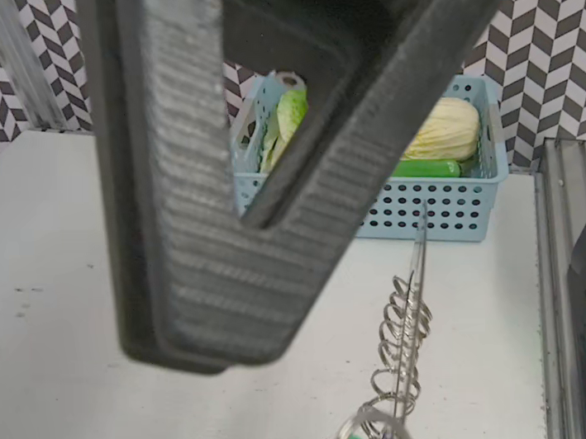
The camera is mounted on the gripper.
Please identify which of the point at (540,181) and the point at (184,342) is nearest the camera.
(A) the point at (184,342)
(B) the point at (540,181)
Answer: (A) the point at (184,342)
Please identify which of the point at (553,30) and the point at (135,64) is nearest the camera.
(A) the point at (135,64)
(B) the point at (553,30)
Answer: (A) the point at (135,64)
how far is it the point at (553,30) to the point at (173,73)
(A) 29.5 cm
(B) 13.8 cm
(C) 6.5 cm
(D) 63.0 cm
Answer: (D) 63.0 cm
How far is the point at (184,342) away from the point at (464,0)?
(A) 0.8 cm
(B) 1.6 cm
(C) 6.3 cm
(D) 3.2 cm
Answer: (C) 6.3 cm
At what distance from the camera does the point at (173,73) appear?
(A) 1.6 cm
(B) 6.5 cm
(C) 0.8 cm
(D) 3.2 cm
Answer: (B) 6.5 cm
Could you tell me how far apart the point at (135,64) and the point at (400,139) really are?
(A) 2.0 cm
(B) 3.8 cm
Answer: (B) 3.8 cm
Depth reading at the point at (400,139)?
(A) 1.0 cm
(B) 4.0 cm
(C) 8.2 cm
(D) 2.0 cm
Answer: (C) 8.2 cm
